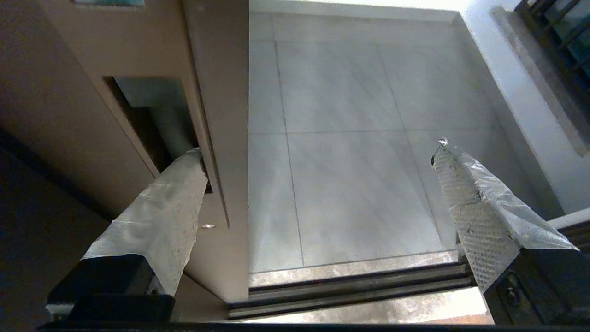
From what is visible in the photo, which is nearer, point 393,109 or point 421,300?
point 421,300

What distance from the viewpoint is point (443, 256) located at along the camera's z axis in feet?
4.076

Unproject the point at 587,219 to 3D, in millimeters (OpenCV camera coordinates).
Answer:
(770, 124, 781)

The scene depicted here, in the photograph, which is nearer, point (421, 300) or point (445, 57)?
point (421, 300)

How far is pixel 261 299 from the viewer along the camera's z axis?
3.481ft

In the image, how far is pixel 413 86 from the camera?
1.623m

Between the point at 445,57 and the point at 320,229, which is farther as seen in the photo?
the point at 445,57

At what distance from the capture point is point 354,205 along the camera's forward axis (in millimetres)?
1286

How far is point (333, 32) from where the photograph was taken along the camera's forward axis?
1.701m

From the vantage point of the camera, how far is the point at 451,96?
1634 mm

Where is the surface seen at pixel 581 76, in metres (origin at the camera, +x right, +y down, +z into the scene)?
(1.288, -0.431, 1.331)

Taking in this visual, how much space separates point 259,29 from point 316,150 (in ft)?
2.548

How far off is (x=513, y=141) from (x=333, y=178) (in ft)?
3.315

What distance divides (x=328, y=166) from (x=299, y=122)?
0.255 meters

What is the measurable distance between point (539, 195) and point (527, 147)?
24.6 cm

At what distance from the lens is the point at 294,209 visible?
4.076 ft

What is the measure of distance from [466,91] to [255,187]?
4.269 feet

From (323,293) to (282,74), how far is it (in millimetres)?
1046

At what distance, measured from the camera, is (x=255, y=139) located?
1.345m

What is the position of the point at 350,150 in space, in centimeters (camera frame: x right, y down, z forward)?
(25.7, -10.1, 139.8)

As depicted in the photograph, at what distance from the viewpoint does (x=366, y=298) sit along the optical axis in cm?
109.4
